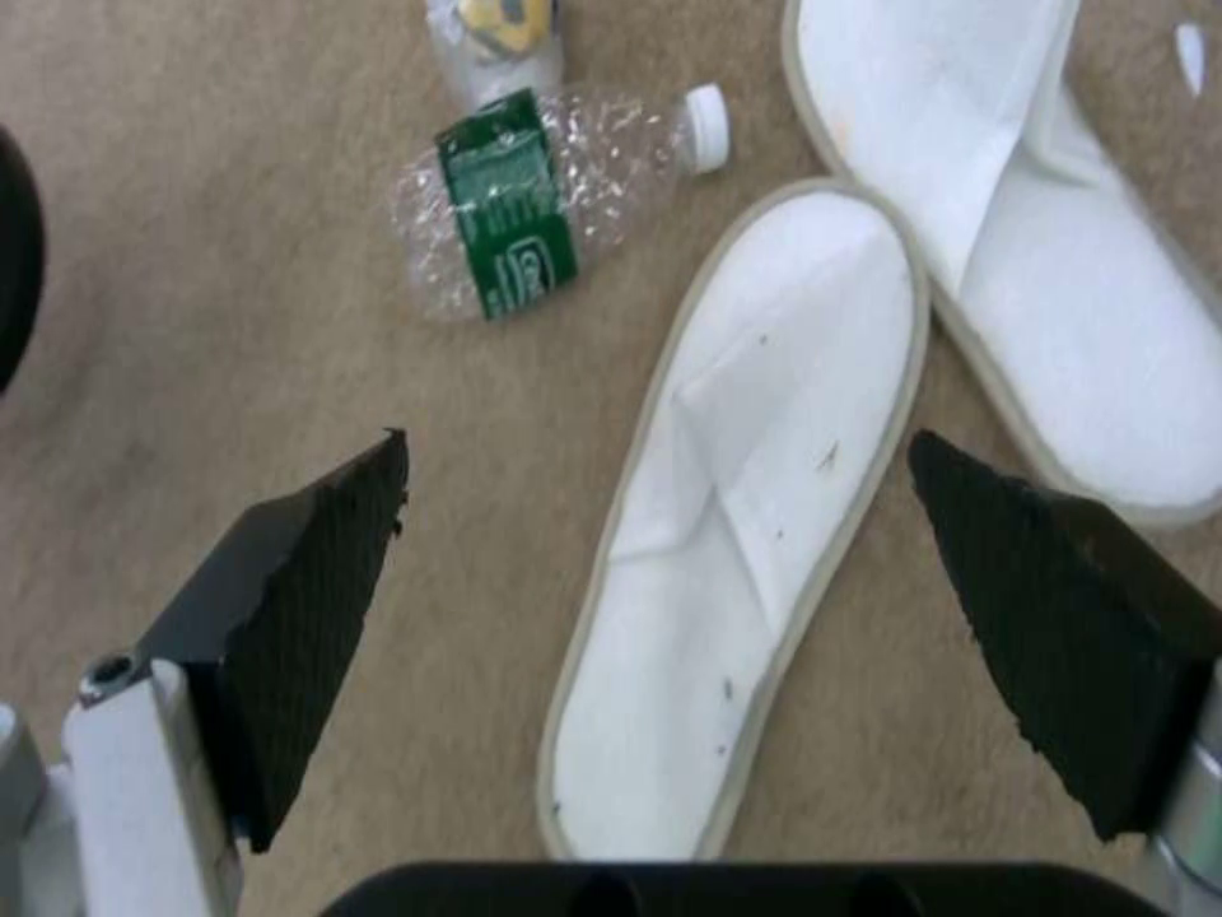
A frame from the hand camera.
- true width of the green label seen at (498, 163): 2 inches
